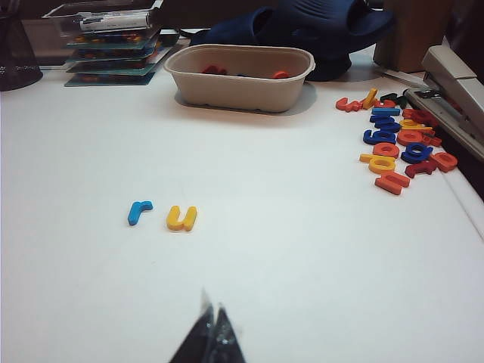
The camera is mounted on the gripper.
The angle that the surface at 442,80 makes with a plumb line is 13°.
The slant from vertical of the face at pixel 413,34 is 1°.
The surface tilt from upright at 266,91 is 19°.
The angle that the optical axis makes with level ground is 38°.
